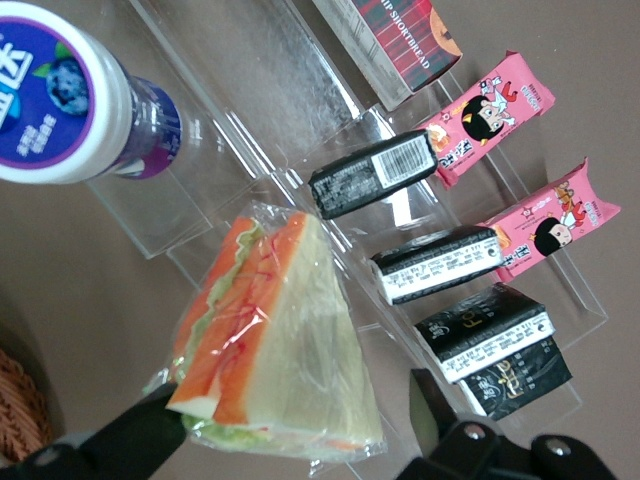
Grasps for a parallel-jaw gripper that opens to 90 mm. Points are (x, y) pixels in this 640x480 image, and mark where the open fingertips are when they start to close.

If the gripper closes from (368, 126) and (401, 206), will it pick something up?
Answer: Yes

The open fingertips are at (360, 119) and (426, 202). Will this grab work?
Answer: Yes

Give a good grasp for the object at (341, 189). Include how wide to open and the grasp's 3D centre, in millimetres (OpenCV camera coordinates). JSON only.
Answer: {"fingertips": [[347, 138], [381, 213]], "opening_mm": 52, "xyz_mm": [26, -41, 245]}

